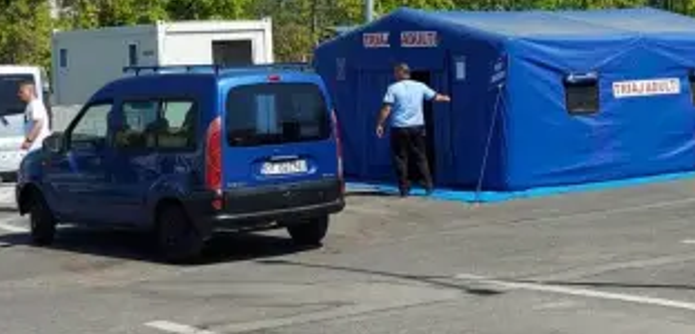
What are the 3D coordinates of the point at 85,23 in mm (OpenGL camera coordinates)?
(-8258, 4532, -45109)

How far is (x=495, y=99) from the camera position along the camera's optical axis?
1899 cm

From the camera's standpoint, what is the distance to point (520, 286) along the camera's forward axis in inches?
433

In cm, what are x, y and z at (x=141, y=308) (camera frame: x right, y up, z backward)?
(-153, -105, -1057)

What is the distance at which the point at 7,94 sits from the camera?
20952mm

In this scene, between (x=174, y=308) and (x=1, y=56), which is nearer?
(x=174, y=308)

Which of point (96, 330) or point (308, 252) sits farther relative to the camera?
point (308, 252)

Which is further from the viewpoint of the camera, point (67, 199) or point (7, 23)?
point (7, 23)

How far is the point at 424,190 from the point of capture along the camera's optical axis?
1918 centimetres

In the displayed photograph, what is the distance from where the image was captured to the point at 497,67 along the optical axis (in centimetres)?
1892

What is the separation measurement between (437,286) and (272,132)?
263cm

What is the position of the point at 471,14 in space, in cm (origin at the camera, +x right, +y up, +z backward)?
(179, 222, -2085)

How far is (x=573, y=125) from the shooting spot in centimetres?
1970

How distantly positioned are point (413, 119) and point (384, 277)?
6.83 meters

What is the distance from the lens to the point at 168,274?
12.4 m

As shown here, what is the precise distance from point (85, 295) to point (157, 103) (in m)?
2.44

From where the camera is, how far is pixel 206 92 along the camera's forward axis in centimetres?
1272

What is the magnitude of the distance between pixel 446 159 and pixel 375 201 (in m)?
2.12

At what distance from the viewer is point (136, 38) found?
27.4 metres

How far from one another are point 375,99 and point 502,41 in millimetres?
2986

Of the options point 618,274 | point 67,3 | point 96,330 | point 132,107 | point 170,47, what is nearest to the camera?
point 96,330

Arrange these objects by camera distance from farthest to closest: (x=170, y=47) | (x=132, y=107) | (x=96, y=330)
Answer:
1. (x=170, y=47)
2. (x=132, y=107)
3. (x=96, y=330)

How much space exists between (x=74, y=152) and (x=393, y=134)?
5.54 meters
